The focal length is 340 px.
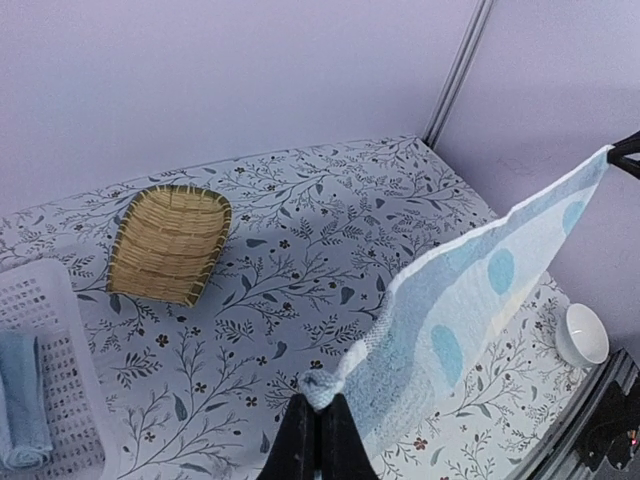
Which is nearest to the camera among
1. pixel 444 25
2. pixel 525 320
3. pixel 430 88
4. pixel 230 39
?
pixel 230 39

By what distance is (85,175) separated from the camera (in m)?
0.497

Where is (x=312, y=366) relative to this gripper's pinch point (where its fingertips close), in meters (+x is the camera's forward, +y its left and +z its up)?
(0.312, 0.006, -0.113)

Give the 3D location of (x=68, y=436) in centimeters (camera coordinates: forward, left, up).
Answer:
(27.1, 28.4, -23.0)

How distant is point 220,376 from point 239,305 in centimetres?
10.3

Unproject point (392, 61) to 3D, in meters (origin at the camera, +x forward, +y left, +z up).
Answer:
(0.648, -0.160, 0.369)

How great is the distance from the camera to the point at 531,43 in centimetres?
55.3

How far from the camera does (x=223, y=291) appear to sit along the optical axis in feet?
1.484

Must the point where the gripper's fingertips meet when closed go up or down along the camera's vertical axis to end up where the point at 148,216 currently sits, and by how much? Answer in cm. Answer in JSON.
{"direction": "up", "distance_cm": 8.1}

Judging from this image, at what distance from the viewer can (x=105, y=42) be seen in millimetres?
367

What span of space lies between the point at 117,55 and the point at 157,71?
7.1 cm

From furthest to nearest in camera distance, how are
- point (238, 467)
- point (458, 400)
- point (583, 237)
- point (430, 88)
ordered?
point (430, 88) → point (583, 237) → point (458, 400) → point (238, 467)

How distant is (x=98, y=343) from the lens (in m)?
0.359

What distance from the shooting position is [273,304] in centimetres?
45.6

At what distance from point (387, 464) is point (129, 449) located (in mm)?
297

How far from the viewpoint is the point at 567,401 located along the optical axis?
16.41 inches

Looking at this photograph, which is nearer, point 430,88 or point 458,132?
point 430,88

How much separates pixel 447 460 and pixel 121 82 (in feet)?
2.291

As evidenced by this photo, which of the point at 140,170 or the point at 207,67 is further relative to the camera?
the point at 140,170

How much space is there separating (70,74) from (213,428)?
0.514 m

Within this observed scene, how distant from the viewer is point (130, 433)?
11.84 inches

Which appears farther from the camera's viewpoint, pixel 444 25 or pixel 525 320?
pixel 444 25

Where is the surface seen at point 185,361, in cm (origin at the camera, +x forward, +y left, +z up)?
(37.6, 16.0, -15.4)

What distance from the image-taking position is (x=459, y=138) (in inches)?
32.09

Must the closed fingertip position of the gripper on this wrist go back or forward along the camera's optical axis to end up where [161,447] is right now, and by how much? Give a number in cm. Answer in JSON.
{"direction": "forward", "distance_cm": 20.7}

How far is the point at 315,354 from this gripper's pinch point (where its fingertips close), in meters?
0.341
